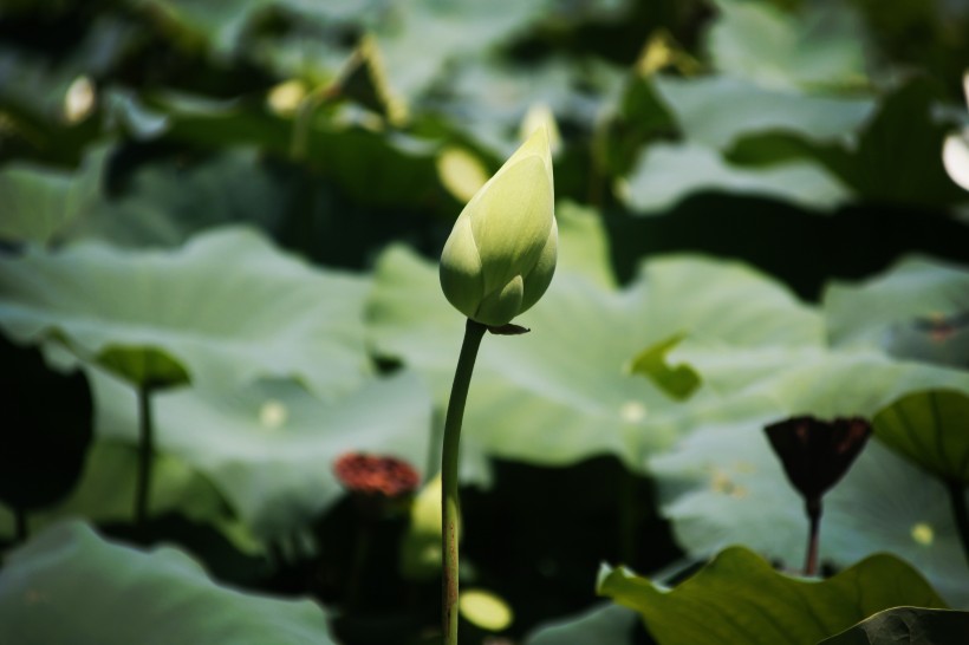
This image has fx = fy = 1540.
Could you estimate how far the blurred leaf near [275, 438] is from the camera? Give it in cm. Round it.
approximately 139 cm
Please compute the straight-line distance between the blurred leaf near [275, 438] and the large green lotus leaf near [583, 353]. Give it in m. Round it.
approximately 0.31 m
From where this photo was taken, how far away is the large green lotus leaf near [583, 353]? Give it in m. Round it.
approximately 1.50 m
